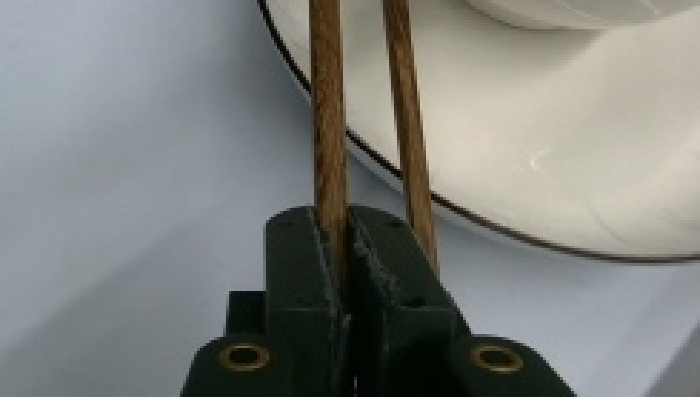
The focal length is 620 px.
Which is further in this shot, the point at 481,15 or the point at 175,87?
the point at 481,15

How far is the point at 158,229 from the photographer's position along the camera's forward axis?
0.162 m

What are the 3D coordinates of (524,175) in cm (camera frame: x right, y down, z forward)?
(5.0, -0.7, 18.9)

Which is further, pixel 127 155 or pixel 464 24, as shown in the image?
pixel 464 24

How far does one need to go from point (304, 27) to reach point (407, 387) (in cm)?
13.1

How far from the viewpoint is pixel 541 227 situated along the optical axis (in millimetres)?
173

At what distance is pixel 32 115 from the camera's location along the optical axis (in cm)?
16.8

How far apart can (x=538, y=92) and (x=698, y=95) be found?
51 mm

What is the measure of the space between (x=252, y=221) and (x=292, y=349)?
96 millimetres

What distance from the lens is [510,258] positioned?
0.597 ft

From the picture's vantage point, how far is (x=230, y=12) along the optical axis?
0.649ft

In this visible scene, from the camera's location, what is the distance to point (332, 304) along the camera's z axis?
0.255 feet

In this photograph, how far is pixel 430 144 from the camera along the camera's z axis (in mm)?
184

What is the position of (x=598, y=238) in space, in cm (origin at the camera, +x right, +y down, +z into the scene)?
(6.4, 1.1, 16.9)

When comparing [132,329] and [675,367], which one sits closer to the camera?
[132,329]

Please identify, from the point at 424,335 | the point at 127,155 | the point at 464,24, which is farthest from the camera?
the point at 464,24

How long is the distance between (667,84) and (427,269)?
0.167m

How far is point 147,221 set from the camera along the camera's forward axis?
6.37 inches

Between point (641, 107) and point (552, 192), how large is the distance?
49 millimetres

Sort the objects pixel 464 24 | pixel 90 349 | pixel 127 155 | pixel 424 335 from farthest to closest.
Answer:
pixel 464 24, pixel 127 155, pixel 90 349, pixel 424 335

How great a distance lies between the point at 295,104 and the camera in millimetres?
188

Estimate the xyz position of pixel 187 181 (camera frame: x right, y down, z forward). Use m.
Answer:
(-0.046, -0.005, 0.170)

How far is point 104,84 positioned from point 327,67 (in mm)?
91
